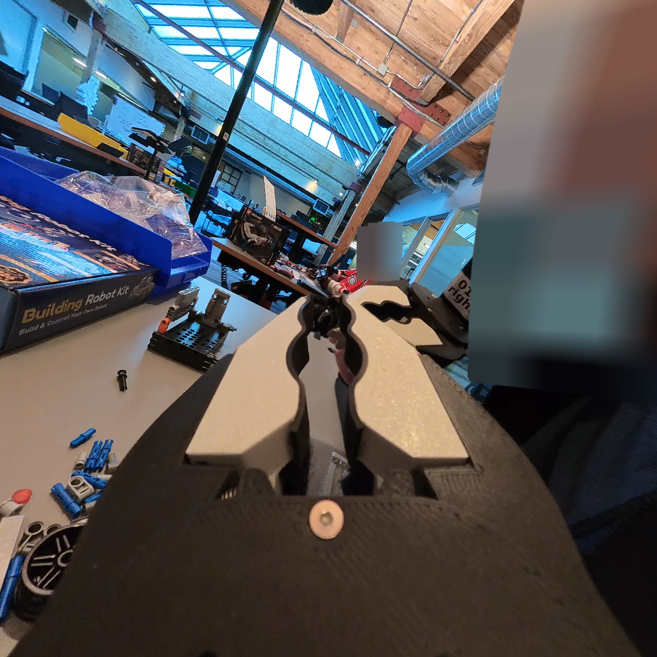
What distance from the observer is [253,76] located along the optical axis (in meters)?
1.278

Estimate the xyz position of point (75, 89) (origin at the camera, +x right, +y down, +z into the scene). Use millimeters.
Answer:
(-4533, -4293, 4944)

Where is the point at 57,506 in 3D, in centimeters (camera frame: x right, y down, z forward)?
(-15.6, 10.3, 15.9)

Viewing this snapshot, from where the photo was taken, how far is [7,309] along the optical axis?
0.698 feet

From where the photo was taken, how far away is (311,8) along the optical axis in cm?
131.8

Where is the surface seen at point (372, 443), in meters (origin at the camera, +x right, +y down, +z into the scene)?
(0.011, 0.028, 0.068)

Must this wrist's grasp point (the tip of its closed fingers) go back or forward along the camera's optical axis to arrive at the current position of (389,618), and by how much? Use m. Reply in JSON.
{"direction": "back", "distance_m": 0.113}

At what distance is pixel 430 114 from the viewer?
3.683m

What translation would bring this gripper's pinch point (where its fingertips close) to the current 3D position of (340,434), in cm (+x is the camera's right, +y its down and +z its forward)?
(1.6, 15.9, 22.1)

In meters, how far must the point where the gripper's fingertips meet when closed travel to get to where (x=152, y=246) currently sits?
0.387

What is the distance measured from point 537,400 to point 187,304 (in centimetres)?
42.8

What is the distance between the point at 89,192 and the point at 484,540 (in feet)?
2.179

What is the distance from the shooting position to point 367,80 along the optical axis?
354.6cm

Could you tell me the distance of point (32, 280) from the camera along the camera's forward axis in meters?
0.232

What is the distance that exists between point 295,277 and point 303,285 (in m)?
0.223

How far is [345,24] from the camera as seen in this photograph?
124.93 inches

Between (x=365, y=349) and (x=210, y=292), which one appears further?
(x=210, y=292)

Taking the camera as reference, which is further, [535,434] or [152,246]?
[152,246]

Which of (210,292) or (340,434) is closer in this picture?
(340,434)

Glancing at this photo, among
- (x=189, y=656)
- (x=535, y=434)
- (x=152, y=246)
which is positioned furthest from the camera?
(x=152, y=246)

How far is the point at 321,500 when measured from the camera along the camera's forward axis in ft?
0.171

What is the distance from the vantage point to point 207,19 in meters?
4.749

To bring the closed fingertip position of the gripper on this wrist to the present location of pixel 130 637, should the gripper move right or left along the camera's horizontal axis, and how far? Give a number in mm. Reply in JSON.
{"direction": "left", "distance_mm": 27}

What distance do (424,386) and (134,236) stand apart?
0.478 meters

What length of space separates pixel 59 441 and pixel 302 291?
1569mm

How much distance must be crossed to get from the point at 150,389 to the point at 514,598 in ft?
1.018

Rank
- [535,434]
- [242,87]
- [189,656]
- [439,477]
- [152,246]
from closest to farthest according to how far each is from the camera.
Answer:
[189,656], [439,477], [535,434], [152,246], [242,87]
